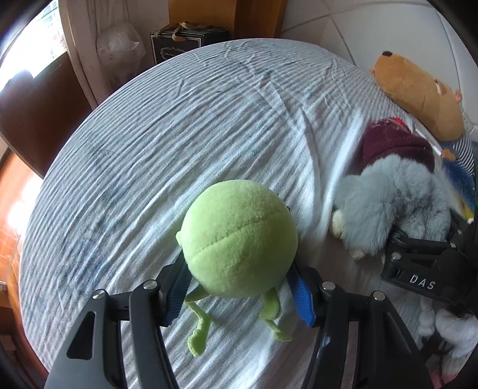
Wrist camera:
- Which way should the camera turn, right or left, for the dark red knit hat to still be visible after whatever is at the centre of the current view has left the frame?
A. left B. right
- B
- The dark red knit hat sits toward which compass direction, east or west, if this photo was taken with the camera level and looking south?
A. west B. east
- A
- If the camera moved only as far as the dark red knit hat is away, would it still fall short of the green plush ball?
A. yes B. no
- B
